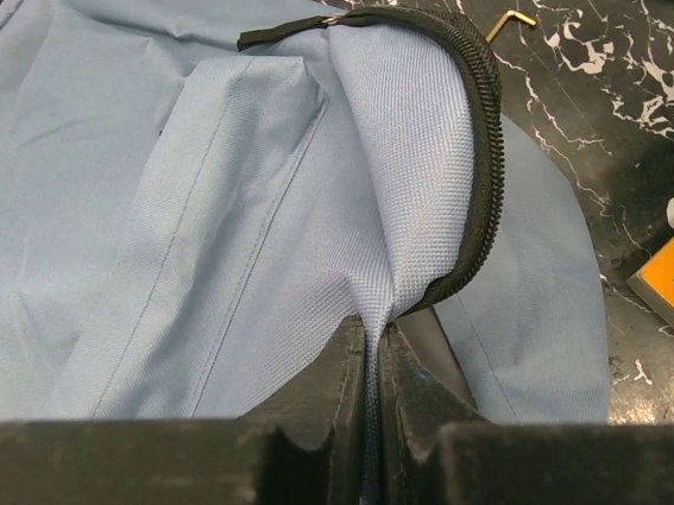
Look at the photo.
[request] Estimate how far from the lens the spot at pixel (190,366) is. (in cm)
[reply] 24.6
[request] Estimate how far from the lens the small brass hex key seen at (527,19) is. (in cm)
[reply] 33.3
[request] Estimate how far from the lens the spot at pixel (460,93) is. (in cm)
[reply] 13.9
[request] Estimate how far from the lens the spot at pixel (303,118) is. (in cm)
[reply] 26.8
